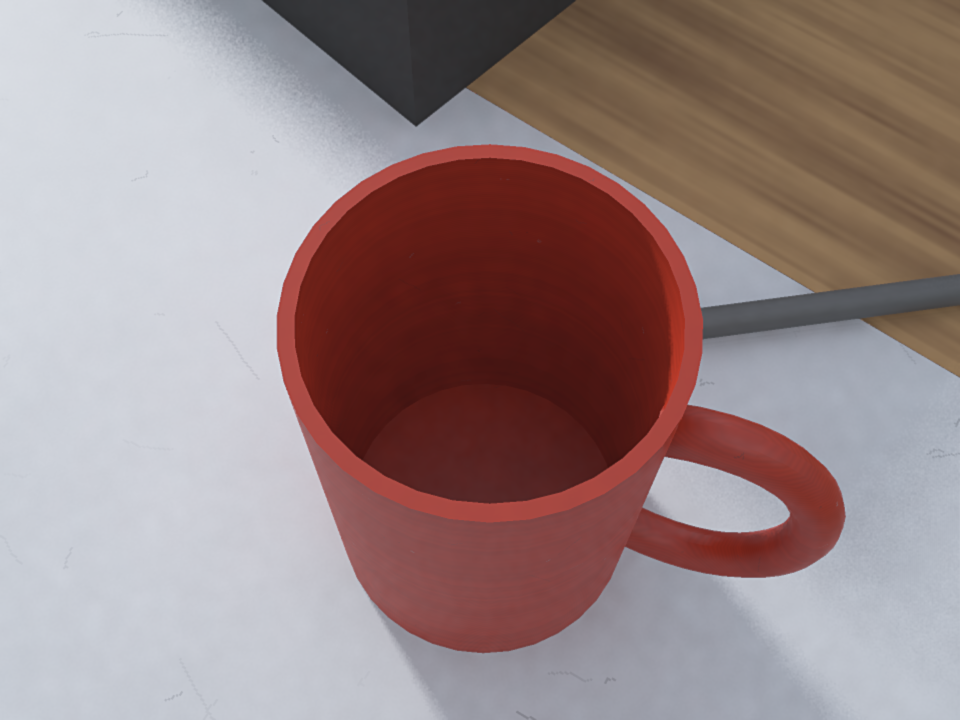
Compare the depth of the spot at (238, 389) and the spot at (612, 73); which is closer to the camera?
Answer:
the spot at (238, 389)
Given the spot at (510, 223) and the mug seen at (515, 393), return the one closer to the camera.
Answer:
the spot at (510, 223)
How far back from the lens is the spot at (437, 381)?
Answer:
0.278 metres
Tell me the distance between the camera and the spot at (690, 294).
Answer:
0.185 metres
Looking at this photo, is the spot at (290, 0) or the spot at (254, 677) farther from where the picture was taken?
Answer:
the spot at (290, 0)
